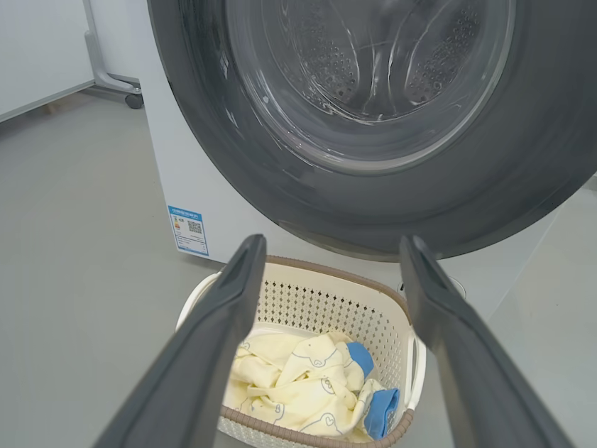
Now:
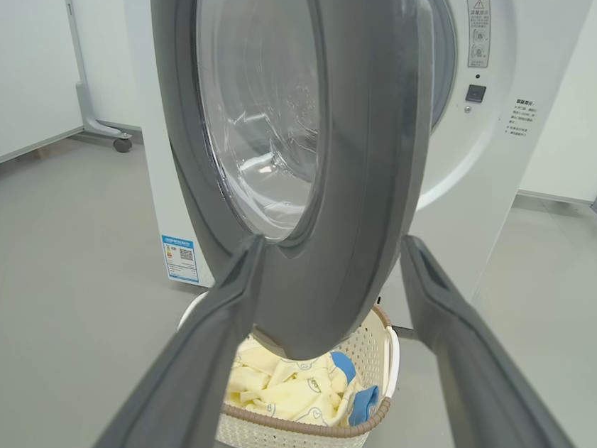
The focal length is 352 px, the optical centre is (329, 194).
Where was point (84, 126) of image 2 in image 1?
[95, 79]
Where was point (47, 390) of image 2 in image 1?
[49, 366]
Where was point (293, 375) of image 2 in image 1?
[305, 374]
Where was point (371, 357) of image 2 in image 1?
[391, 351]
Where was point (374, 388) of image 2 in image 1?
[395, 391]
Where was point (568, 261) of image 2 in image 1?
out of view
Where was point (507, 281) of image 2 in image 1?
[543, 266]
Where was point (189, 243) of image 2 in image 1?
[198, 216]
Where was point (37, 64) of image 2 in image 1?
[42, 12]
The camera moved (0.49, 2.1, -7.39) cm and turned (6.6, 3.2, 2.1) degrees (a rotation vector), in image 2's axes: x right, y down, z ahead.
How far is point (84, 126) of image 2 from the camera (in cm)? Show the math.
In image 1: (95, 79)
Lens distortion: small
Without the rotation = (95, 79) rotated by (-6.6, -3.2, -2.1) degrees = (70, 128)
Shift in x = 70 - 84 = -14 px
Pixels from centre = 70 - 329 = -259 px
Depth = (focal length · move right - pixels from centre · move ahead) / shift = (352 · 0.49 - (-259) · (-7.39)) / (-14) = (172.48 - 1914.01) / (-14) = -1741.53 / (-14) = 124.4 cm
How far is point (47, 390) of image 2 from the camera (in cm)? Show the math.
In image 1: (49, 366)
Lens distortion: too large to triangulate
Estimated depth ≈ 50.6 cm
